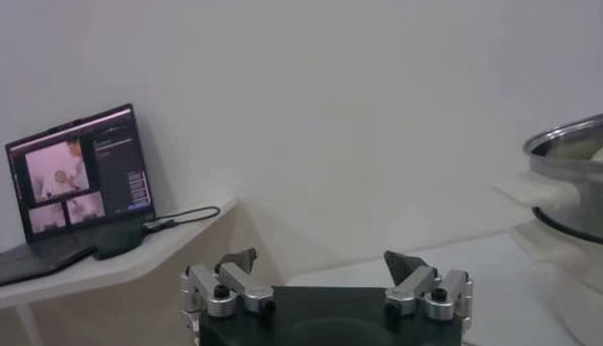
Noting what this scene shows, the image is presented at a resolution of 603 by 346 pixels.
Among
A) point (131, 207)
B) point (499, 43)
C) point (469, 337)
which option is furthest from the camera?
point (131, 207)

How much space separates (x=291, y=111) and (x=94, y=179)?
471 mm

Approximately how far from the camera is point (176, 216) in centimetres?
64.4

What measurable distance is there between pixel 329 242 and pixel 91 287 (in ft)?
1.421

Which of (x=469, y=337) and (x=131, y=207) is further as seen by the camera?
(x=131, y=207)

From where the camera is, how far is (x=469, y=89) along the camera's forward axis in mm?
610

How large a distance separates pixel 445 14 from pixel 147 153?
2.215 feet

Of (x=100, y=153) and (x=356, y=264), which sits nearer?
(x=356, y=264)

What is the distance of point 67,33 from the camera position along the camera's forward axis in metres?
0.739

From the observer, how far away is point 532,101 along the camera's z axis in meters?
0.594

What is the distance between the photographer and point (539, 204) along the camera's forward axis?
300mm

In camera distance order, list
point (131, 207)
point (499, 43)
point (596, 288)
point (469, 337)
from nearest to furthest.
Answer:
point (596, 288) → point (469, 337) → point (499, 43) → point (131, 207)

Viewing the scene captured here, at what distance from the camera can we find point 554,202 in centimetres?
29.6

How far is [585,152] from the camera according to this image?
1.327 feet

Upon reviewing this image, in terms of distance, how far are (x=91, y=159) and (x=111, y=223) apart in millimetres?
149

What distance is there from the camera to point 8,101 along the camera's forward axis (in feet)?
2.608

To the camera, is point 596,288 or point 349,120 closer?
point 596,288

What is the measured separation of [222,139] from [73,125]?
1.141 feet

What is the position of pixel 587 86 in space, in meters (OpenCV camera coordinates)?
(0.510, -0.154, 0.572)

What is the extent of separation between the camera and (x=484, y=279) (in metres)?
0.513

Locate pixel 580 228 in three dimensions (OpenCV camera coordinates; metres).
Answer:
(0.258, 0.051, 0.296)

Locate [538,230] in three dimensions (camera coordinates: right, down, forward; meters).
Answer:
(0.259, 0.063, 0.352)

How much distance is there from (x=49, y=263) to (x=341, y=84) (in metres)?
0.580
